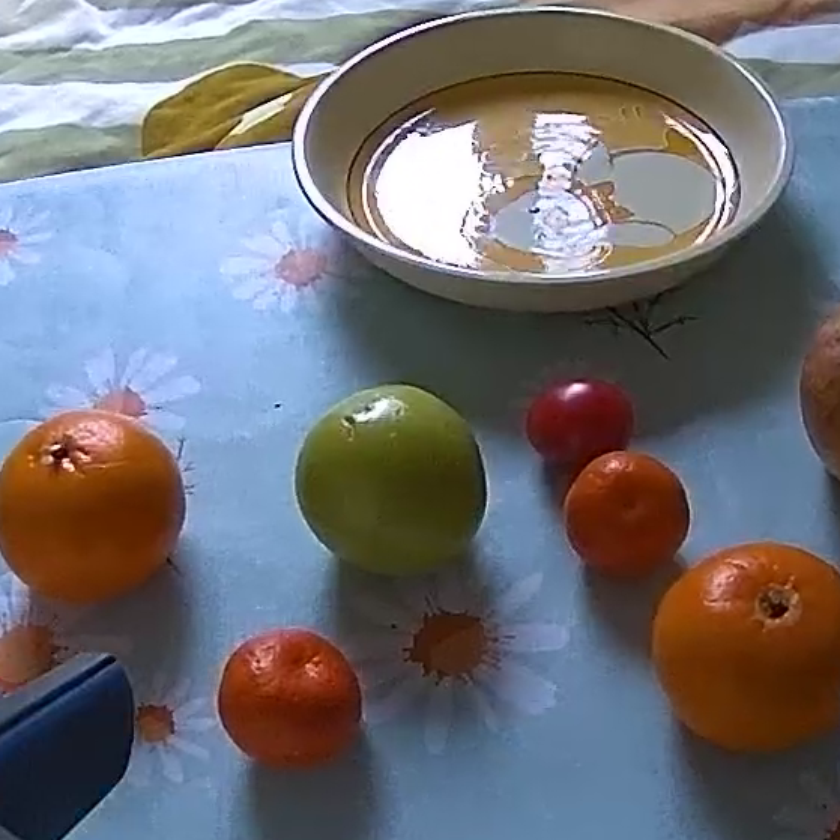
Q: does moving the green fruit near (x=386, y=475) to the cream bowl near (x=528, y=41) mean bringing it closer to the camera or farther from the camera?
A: farther
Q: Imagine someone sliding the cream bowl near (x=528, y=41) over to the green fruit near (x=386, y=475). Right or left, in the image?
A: left
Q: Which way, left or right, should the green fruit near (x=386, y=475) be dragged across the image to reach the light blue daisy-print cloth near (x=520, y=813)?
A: right
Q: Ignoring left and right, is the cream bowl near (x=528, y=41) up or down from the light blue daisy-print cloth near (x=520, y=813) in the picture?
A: up
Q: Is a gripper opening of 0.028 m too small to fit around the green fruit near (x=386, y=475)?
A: yes
